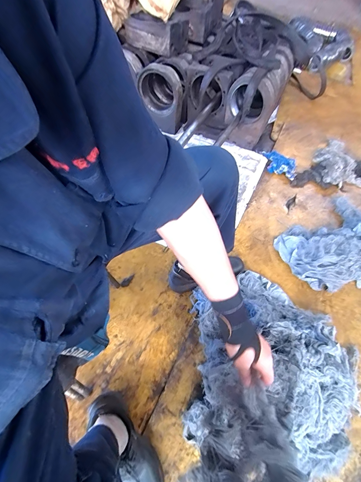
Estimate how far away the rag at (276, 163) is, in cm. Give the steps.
Edge pixels: (260, 153), (295, 166)
Real span ≈ 19.3 cm
Span in pixels = √((295 - 260)² + (166 - 153)²) = 37 px
Focal length ≈ 250 px
Distance = focal length × real span / span in pixels = 250 × 19.3 / 37 = 130.4 cm
